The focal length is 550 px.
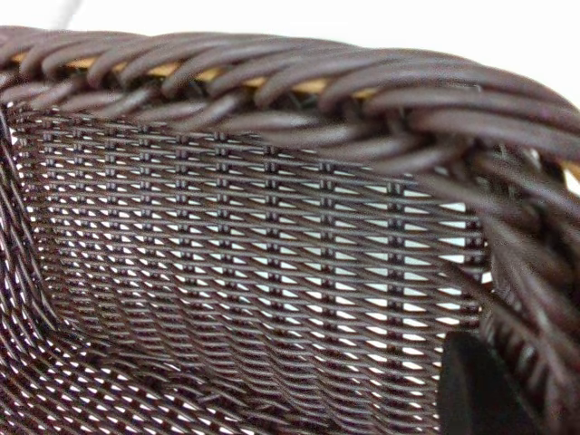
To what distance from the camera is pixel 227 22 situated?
0.365 metres

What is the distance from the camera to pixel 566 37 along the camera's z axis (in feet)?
0.837

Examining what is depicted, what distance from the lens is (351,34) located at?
12.54 inches
